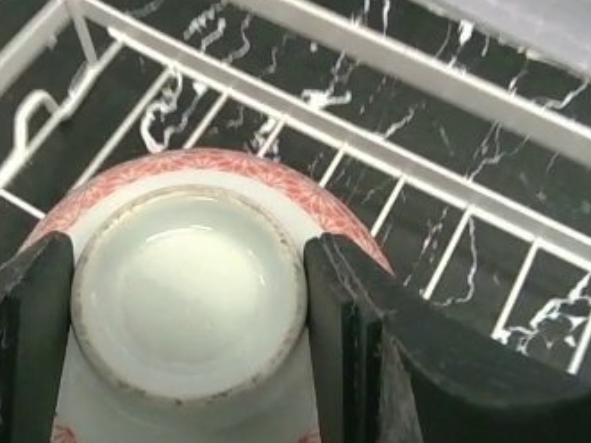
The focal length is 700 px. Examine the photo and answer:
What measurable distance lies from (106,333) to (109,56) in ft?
0.78

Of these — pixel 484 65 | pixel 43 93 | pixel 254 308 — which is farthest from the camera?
pixel 484 65

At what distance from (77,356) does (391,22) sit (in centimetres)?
27.1

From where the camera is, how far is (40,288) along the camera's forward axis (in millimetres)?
115

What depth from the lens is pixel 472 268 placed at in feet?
1.01

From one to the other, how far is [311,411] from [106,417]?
0.04m

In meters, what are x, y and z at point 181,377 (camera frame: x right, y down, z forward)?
(-0.020, 0.027, 0.124)

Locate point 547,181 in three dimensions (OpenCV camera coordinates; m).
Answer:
(0.112, -0.019, 0.325)

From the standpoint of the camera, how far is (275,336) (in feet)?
0.42

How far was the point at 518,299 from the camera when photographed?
0.995 ft

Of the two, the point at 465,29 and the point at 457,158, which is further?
the point at 465,29

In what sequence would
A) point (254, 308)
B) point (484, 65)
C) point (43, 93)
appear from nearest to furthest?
point (254, 308) → point (43, 93) → point (484, 65)

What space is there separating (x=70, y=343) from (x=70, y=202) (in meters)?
0.03

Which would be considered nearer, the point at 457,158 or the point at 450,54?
the point at 457,158

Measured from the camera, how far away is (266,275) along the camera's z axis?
0.13m

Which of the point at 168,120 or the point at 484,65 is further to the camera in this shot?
the point at 484,65

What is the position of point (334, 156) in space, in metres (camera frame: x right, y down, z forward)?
(0.017, -0.030, 0.322)

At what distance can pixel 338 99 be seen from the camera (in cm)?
33.4

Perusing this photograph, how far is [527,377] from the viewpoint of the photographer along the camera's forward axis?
76 millimetres

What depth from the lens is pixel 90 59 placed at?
316 millimetres

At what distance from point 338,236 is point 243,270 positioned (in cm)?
2.1

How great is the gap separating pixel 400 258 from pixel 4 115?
0.19 metres

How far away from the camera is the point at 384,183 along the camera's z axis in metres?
0.32
